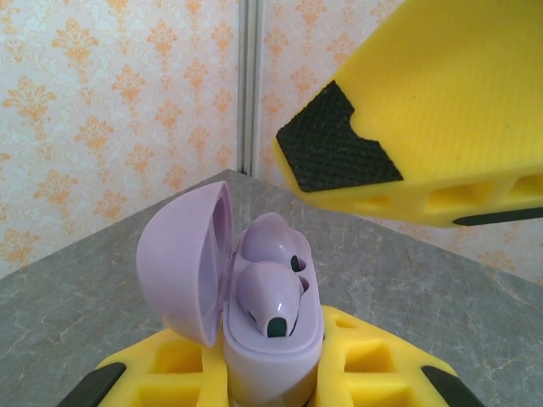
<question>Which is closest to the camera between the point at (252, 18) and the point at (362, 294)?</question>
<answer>the point at (362, 294)</answer>
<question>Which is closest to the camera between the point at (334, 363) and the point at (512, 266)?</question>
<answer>the point at (334, 363)</answer>
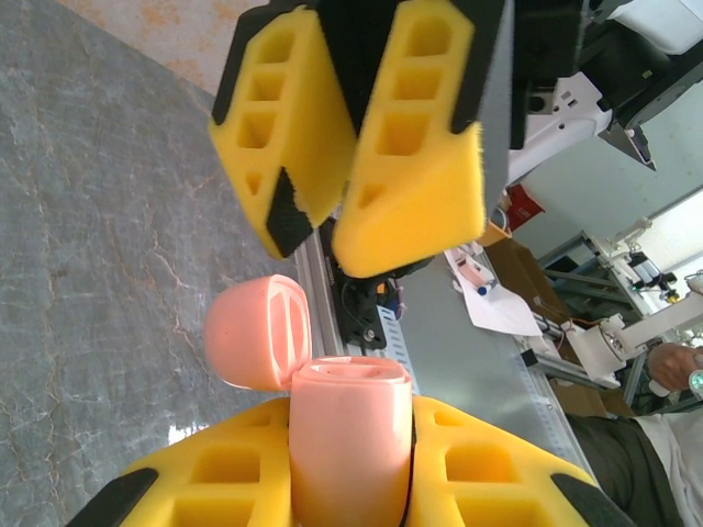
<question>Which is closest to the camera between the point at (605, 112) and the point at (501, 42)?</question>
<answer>the point at (501, 42)</answer>
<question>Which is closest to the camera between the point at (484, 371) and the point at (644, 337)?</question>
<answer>the point at (484, 371)</answer>
